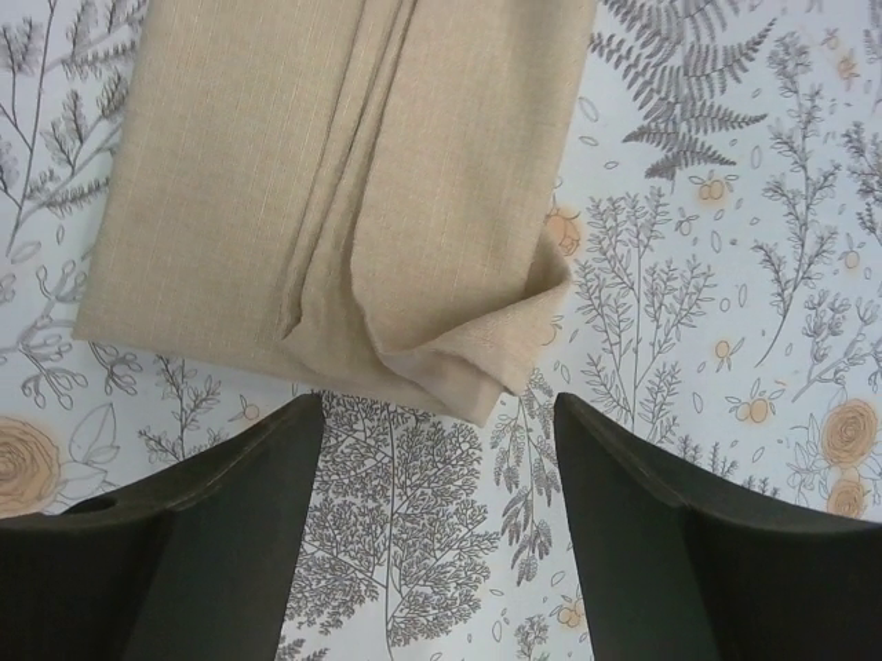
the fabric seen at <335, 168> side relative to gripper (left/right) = Left
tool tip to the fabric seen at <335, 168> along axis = 11 cm
